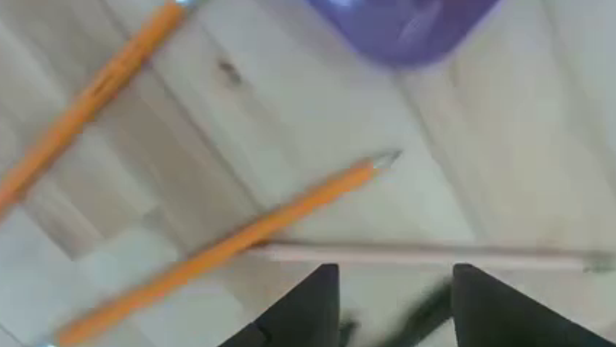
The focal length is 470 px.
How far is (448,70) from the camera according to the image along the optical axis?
0.197 metres

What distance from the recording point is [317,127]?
200 millimetres

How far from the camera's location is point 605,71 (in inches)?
7.92

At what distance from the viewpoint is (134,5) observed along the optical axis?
184 mm

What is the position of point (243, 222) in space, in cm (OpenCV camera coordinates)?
(-2.8, 2.2, 20.8)

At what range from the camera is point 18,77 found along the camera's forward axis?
188mm

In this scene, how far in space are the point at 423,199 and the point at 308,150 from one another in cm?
5.7

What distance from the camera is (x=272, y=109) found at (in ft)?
0.645

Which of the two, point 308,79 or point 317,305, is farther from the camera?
point 308,79

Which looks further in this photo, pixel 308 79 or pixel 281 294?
pixel 281 294

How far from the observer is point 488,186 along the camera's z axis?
8.29 inches

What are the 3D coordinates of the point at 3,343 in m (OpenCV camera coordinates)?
(-0.133, 0.075, 0.214)

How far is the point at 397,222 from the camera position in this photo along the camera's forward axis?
21.2 cm

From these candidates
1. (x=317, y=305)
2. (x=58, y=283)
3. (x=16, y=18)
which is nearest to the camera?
(x=317, y=305)

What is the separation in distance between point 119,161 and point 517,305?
167 mm

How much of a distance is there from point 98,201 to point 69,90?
45 mm

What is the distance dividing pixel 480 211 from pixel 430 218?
0.024m

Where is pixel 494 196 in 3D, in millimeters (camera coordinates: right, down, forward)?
(87, 11, 212)

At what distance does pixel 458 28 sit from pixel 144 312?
7.21 inches

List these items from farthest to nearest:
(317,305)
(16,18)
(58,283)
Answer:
(58,283)
(16,18)
(317,305)

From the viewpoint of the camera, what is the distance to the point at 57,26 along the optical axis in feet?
0.606

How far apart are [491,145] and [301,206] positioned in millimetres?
89
